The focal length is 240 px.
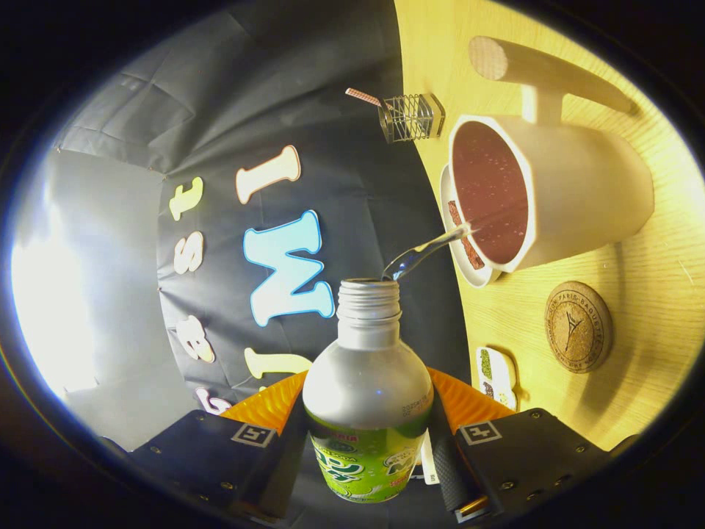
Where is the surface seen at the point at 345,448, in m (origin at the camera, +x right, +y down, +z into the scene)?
(-0.006, 0.099, 0.081)

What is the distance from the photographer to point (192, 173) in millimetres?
909

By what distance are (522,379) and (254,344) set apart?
0.720 metres

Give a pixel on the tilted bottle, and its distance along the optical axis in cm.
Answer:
(368,397), 8.3 cm

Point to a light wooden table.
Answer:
(656, 294)

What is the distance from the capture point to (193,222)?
0.846m

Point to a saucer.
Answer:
(461, 253)

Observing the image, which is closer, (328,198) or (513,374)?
(513,374)

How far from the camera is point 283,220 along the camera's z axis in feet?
2.247

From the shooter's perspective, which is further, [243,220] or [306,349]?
[243,220]

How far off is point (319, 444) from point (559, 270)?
0.220m

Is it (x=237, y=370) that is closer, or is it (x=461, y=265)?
(x=461, y=265)

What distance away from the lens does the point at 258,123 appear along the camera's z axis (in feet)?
2.385

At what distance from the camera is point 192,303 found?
80.3 cm

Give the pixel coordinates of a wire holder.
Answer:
(410, 117)

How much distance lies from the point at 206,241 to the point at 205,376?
63.7 cm

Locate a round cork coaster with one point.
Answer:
(578,326)

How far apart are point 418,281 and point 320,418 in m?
0.501

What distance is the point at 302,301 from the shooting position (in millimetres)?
633

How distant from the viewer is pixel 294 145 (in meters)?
0.710

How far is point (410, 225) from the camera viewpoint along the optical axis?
1.872ft

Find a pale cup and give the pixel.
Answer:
[590, 191]

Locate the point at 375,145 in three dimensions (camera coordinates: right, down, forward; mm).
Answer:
(61, -397, 621)
